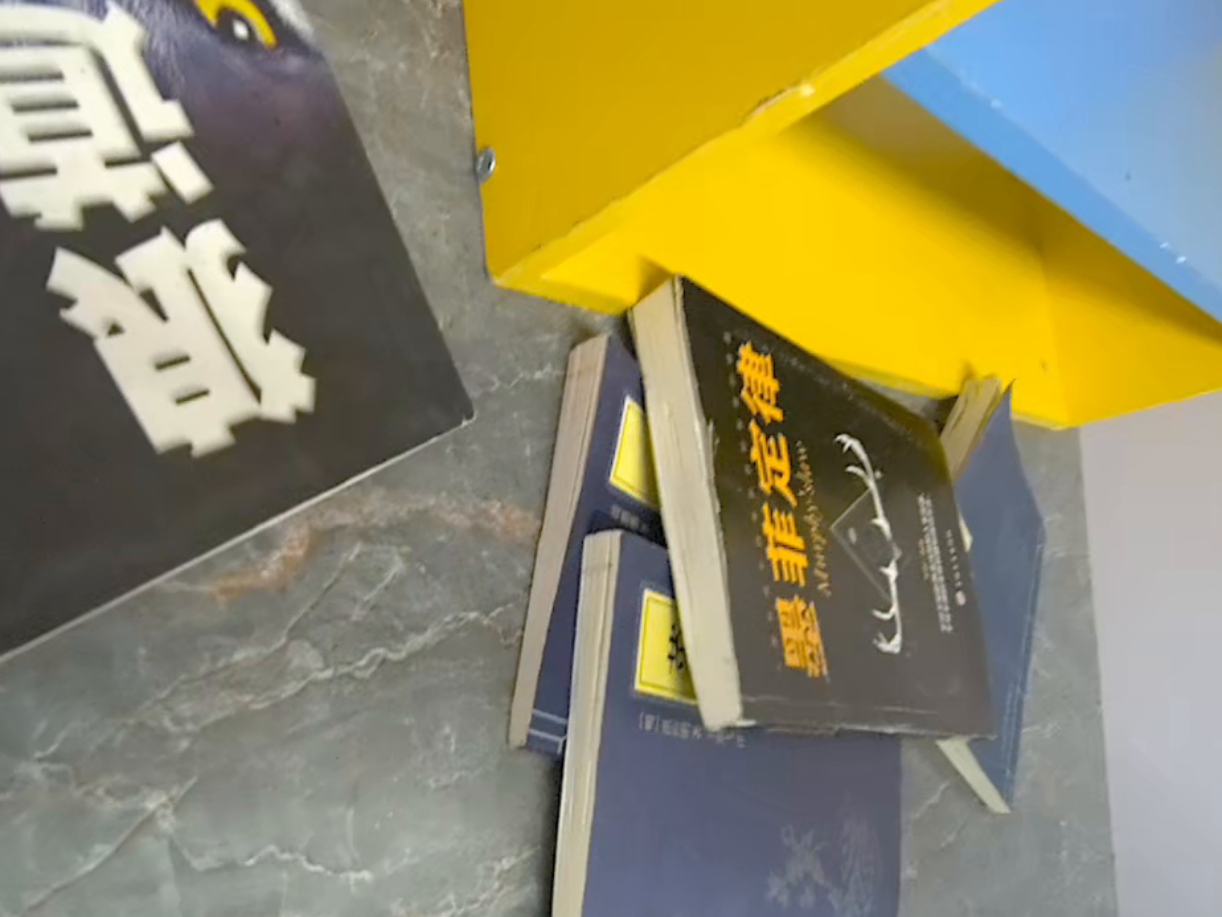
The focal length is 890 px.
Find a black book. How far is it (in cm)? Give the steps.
Position in the image: (804, 474)
Edge pixels: (780, 335), (850, 728)
Apparent size = √((850 - 780)² + (728 - 335)²) = 399 px
Actual size ≈ 14.7 cm
Distance = focal length · actual size / apparent size = 890 · 14.7 / 399 = 32.8 cm
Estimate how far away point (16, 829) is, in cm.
18.5
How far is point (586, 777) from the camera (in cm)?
26.5
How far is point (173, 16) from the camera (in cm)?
21.1
